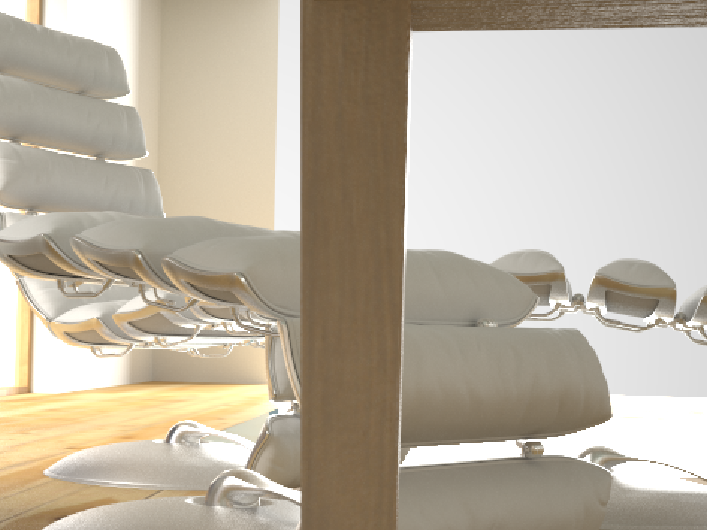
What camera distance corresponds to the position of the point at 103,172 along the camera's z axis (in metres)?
2.85

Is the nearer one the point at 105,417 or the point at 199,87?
the point at 105,417

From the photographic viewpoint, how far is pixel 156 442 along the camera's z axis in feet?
8.58

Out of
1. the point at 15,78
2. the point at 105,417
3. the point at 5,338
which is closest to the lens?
the point at 15,78

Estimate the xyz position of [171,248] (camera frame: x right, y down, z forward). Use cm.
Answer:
(-20, -2, 147)

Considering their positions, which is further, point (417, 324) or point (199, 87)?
point (199, 87)

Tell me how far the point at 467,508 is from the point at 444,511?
44 millimetres

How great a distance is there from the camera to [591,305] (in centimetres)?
218

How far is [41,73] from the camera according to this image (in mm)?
2868

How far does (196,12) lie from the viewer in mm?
8262

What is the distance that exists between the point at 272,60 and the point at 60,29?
2.25 meters

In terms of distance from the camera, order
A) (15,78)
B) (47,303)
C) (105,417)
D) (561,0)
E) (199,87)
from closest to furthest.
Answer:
(561,0), (47,303), (15,78), (105,417), (199,87)

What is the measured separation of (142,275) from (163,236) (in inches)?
2.0

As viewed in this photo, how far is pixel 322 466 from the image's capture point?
0.44 metres

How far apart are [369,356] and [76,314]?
2.10 m

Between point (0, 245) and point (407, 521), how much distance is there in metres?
0.62

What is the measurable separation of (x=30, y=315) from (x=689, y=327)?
14.3 ft

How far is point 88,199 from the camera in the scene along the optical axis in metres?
2.80

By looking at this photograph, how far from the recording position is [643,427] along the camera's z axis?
479cm

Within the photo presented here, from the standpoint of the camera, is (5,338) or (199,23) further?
(199,23)

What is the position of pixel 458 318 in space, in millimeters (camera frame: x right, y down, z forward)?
(125, 65, 1632)

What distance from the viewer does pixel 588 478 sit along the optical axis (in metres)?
1.64

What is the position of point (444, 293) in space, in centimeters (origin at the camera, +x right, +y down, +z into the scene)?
(11, 3, 161)
